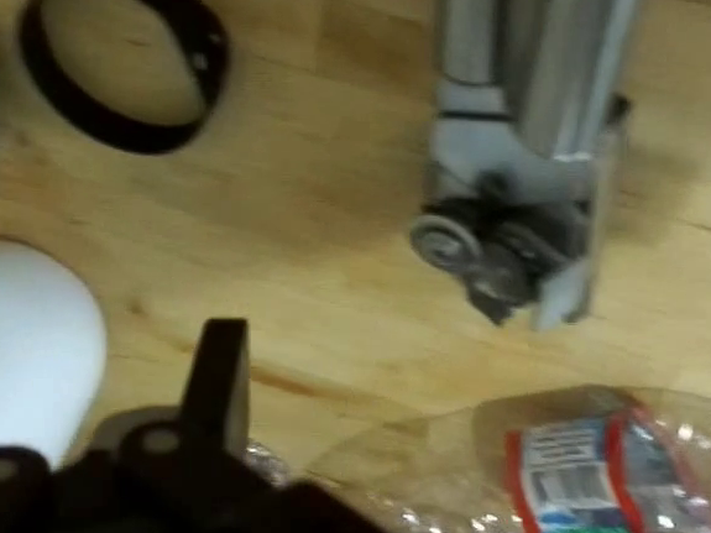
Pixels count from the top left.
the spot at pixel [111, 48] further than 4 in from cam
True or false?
True
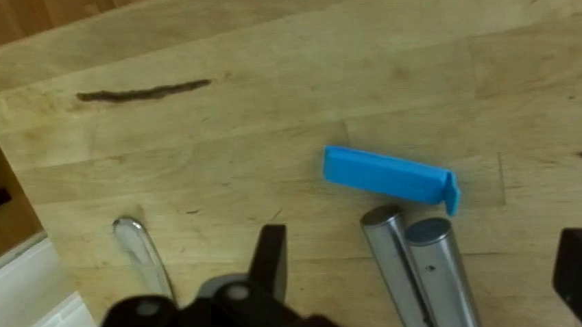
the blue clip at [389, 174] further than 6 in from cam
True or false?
True
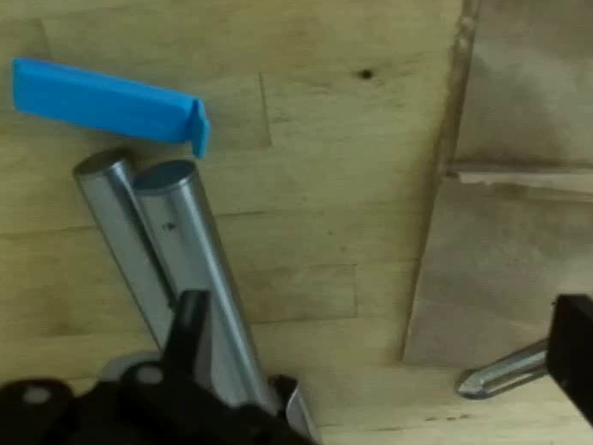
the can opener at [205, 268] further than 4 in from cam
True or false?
True
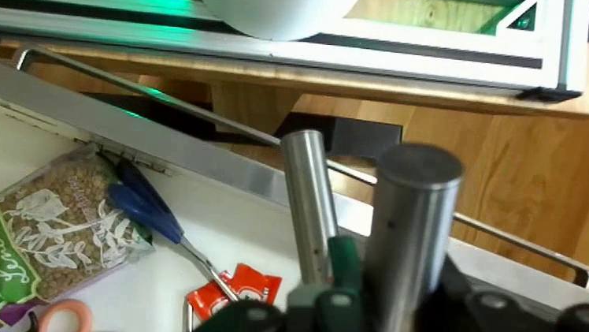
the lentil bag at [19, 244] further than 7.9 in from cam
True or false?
True
